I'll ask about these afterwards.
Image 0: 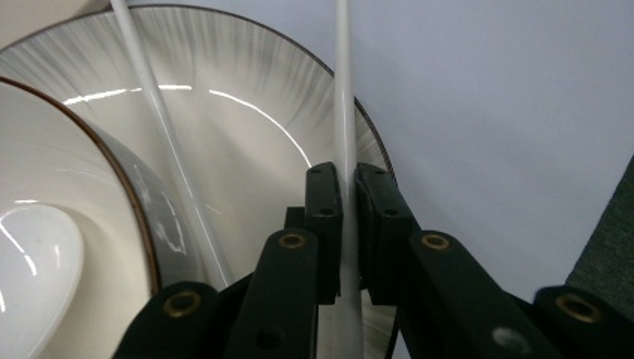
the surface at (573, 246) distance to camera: 136mm
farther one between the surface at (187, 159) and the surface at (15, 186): The surface at (187, 159)
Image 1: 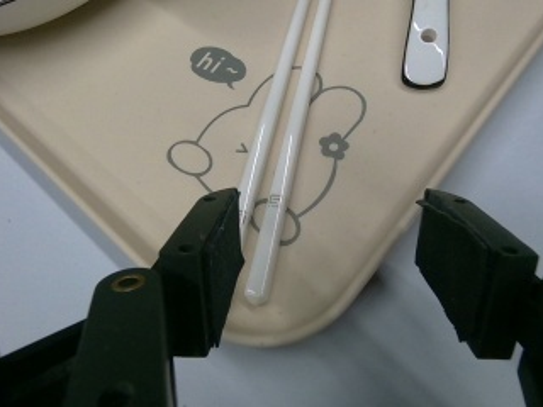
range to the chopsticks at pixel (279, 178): 139mm
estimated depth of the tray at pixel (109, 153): 164mm
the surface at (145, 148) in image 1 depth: 161mm
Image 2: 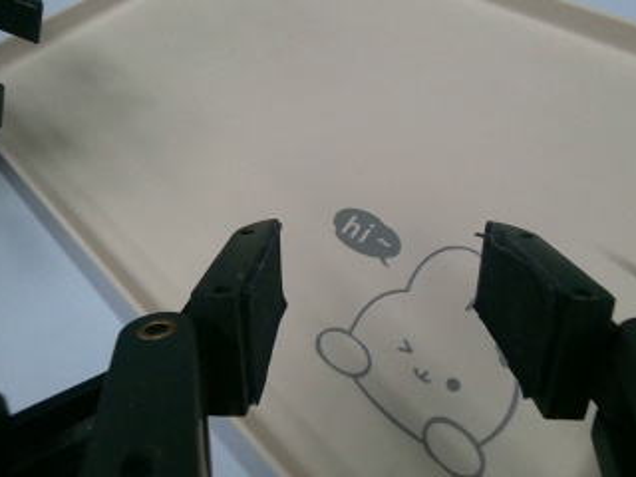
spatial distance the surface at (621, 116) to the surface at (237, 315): 209mm
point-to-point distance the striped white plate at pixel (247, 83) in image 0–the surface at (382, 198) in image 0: 83mm
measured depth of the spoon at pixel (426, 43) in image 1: 144mm
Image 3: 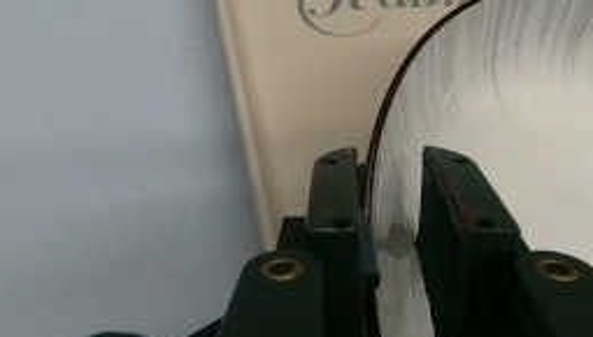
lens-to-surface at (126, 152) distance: 144mm
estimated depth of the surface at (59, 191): 136mm
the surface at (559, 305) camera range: 60mm
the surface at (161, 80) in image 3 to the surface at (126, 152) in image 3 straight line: 26mm
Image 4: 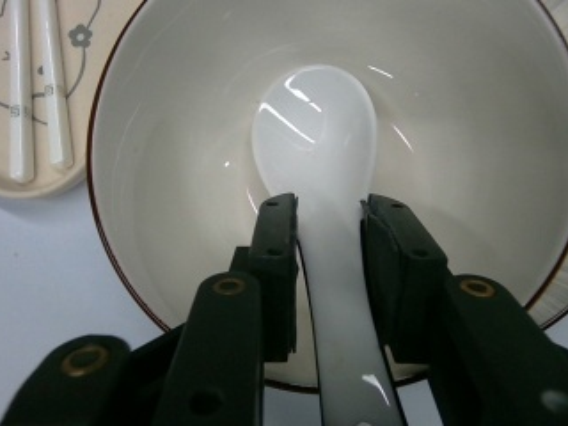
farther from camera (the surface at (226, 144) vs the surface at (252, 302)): The surface at (226, 144)
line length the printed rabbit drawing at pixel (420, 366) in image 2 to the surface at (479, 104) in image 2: 135mm
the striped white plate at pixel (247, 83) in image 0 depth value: 136mm
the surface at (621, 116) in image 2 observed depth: 194mm
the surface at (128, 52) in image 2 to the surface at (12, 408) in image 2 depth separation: 113mm
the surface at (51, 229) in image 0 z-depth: 107mm
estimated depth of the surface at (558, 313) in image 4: 113mm
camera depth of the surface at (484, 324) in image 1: 66mm
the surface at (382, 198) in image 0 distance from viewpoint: 83mm
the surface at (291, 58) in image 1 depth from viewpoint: 163mm
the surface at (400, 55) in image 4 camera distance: 147mm
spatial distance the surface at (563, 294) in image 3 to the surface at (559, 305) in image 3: 3mm
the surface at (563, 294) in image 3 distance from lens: 62mm
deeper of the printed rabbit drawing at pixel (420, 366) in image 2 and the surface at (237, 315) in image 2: The printed rabbit drawing at pixel (420, 366) in image 2
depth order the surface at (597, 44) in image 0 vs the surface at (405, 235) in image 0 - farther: The surface at (597, 44) in image 0
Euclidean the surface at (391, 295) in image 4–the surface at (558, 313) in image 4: 71mm
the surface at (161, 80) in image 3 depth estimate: 156mm
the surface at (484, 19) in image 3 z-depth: 150mm
